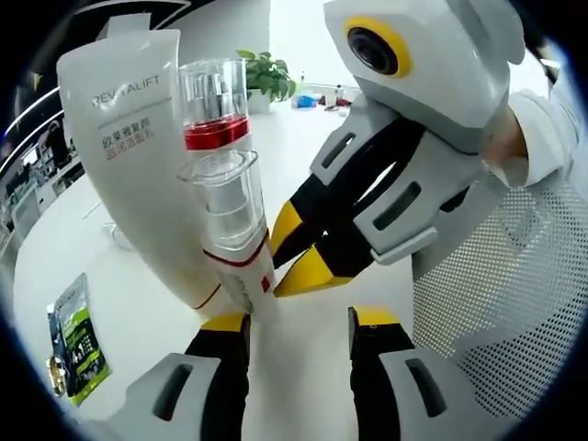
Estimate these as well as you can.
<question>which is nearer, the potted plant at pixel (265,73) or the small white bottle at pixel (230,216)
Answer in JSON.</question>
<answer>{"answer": "small white bottle"}</answer>
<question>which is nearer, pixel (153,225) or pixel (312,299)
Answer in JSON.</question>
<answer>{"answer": "pixel (153,225)"}</answer>
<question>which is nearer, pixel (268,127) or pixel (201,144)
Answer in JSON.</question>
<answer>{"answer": "pixel (201,144)"}</answer>
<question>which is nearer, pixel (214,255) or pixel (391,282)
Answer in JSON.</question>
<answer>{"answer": "pixel (214,255)"}</answer>
